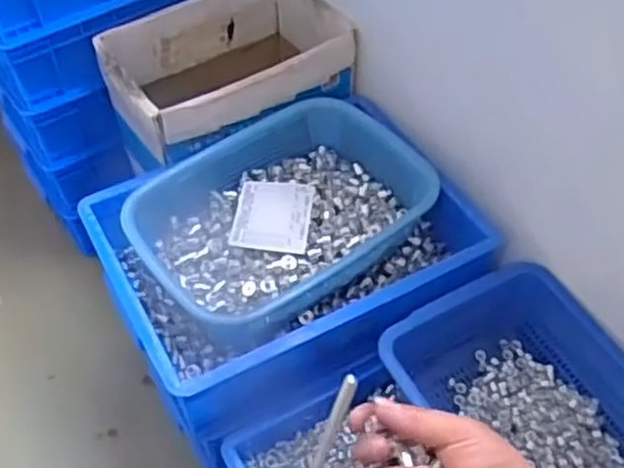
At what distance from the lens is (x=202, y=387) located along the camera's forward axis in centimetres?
67.6

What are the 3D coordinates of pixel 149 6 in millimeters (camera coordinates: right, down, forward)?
(-223, -312, 962)

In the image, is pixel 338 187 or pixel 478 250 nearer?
pixel 478 250

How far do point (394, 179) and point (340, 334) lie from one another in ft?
0.711

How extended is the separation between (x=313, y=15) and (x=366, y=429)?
2.214 ft

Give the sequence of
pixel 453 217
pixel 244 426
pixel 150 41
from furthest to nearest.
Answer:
pixel 150 41 → pixel 453 217 → pixel 244 426

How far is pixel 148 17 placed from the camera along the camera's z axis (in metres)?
0.963

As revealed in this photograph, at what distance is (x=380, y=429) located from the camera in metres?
0.446

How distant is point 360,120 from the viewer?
0.898 metres

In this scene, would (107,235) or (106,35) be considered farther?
(106,35)

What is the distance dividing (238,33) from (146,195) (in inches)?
13.81

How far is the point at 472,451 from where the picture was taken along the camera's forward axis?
42.0 cm

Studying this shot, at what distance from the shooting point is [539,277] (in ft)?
2.548

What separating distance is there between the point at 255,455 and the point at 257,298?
17.9 centimetres

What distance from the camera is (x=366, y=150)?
91.1 centimetres

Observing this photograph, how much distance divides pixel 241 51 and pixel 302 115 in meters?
0.206

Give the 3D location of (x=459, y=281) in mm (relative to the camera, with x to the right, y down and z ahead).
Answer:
(171, 55, 808)

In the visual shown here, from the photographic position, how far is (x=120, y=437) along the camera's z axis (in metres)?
0.965

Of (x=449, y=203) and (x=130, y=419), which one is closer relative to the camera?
(x=449, y=203)

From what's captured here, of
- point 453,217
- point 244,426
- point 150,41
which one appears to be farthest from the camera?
point 150,41

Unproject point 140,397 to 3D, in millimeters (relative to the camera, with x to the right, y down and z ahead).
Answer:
(-253, 242, 1015)

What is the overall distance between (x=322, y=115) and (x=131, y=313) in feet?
1.227

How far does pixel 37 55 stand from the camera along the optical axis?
2.982ft
